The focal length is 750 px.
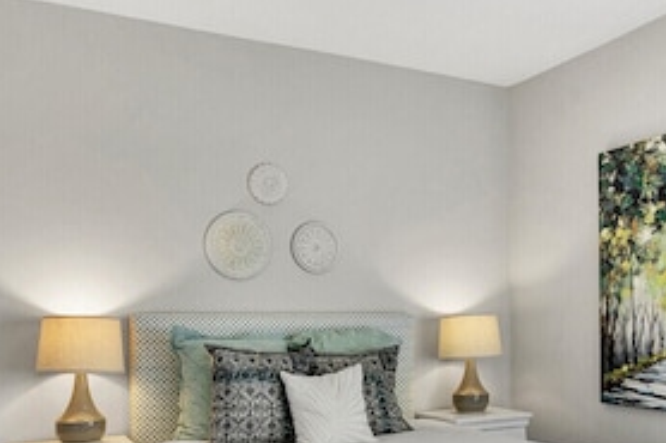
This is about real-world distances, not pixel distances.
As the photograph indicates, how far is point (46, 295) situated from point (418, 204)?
7.07ft

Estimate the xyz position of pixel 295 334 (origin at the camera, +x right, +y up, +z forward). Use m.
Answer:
(-0.19, -0.62, 4.02)

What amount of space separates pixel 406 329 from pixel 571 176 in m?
1.33

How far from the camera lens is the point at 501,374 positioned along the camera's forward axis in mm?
4691

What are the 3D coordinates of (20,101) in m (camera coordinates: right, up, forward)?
(-1.42, 0.52, 3.73)

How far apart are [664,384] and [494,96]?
7.35 feet

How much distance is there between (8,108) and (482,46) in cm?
244

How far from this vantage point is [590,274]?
4.12m

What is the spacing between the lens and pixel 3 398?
3503 mm

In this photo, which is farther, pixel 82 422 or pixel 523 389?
pixel 523 389

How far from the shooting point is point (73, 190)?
3.76 m

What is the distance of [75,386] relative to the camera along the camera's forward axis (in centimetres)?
343

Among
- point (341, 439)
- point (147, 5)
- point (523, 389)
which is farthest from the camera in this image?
point (523, 389)

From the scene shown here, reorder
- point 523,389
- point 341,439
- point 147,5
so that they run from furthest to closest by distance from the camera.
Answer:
point 523,389, point 147,5, point 341,439

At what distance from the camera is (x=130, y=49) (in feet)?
13.1

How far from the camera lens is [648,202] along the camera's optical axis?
374 cm

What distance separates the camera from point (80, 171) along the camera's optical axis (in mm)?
3792

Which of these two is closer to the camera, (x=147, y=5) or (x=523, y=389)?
(x=147, y=5)

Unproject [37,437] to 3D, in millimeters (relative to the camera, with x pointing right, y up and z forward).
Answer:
(-1377, -1022, 3542)

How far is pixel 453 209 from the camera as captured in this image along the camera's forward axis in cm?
473

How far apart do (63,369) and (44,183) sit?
94 centimetres

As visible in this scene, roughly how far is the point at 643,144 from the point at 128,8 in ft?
8.68

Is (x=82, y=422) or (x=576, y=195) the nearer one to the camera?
(x=82, y=422)
